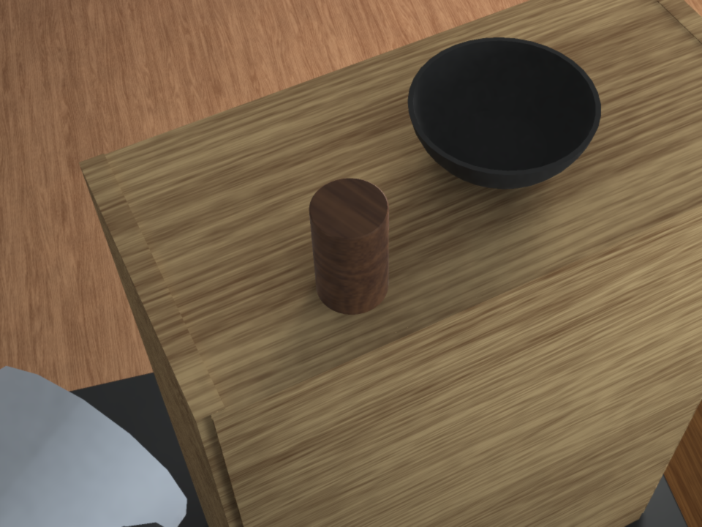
- depth reading for the surface at 529,452: 744 mm
- closer to camera (the cylinder @ 350,244 vs the bowl @ 503,111): The cylinder
- the surface at 558,247 depth estimate: 559 mm
- the surface at 697,494 depth from viewpoint: 1402 mm
- depth at the surface at 631,509: 993 mm
- 3D dist the bowl @ 503,111 to the cylinder @ 350,244: 177 mm
- depth reading for the surface at 110,197: 588 mm
- the surface at 684,505 depth estimate: 1454 mm
